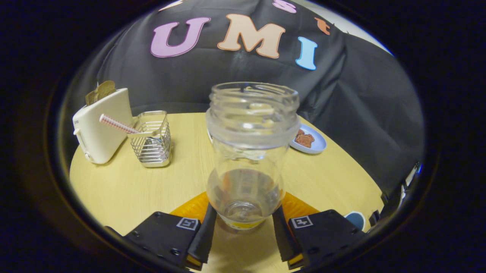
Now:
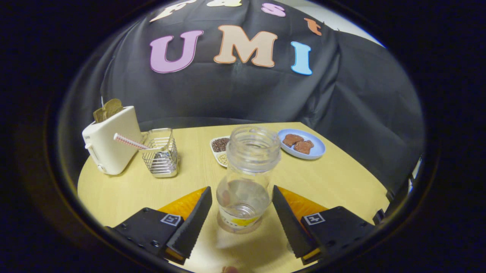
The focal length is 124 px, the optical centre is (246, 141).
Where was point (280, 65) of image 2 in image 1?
[285, 57]
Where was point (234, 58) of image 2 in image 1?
[238, 46]
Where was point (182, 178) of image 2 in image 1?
[174, 168]
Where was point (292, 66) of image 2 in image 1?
[297, 60]
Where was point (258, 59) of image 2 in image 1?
[263, 49]
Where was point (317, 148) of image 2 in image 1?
[318, 143]
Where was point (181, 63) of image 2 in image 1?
[183, 48]
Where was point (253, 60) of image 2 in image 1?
[257, 49]
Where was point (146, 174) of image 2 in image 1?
[135, 164]
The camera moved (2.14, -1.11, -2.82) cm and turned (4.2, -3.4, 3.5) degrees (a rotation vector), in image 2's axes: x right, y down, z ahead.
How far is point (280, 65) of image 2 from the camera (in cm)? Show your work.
Match in image 1: (285, 57)
Lens distortion: too large to triangulate
Estimated depth: about 59.5 cm
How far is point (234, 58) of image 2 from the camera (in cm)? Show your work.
Match in image 1: (238, 46)
Lens distortion: too large to triangulate
Estimated depth: about 51.0 cm
